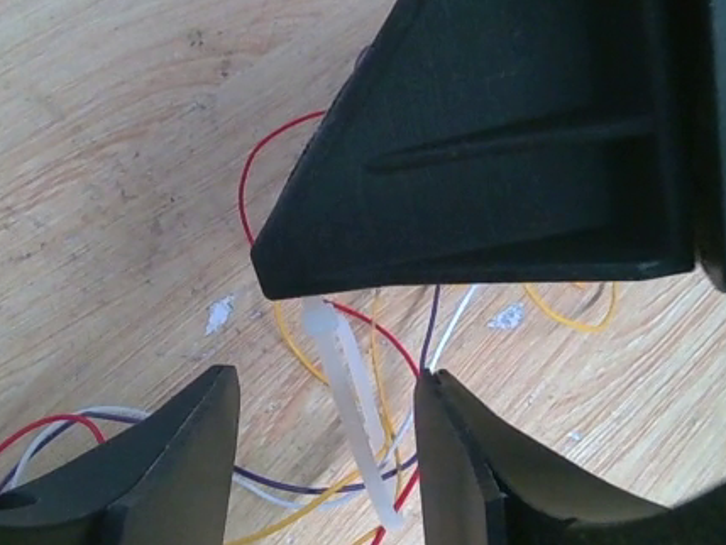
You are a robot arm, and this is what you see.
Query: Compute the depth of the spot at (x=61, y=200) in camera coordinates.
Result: I'd estimate 25.9 cm.
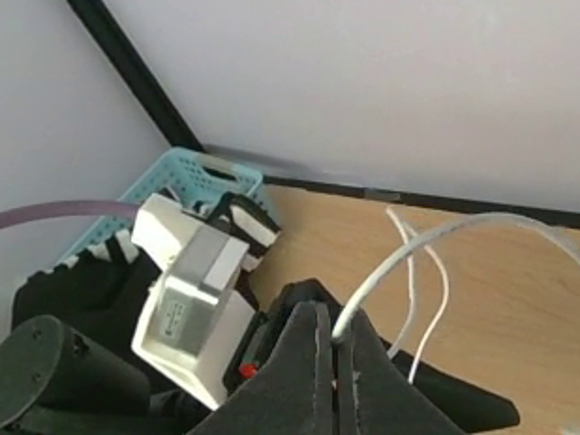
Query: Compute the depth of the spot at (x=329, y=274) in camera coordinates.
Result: I'd estimate 89.5 cm.
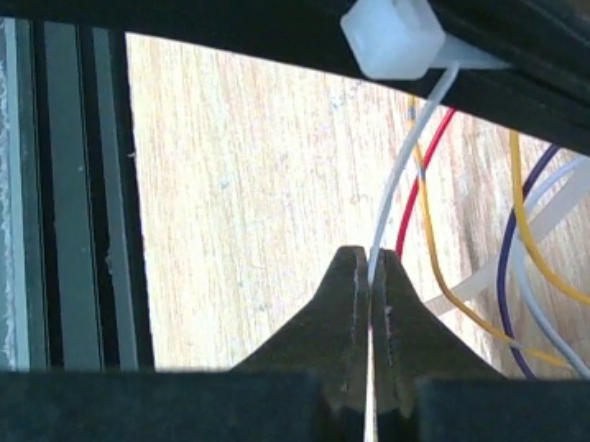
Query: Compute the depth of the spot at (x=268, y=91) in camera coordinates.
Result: I'd estimate 22.1 cm.
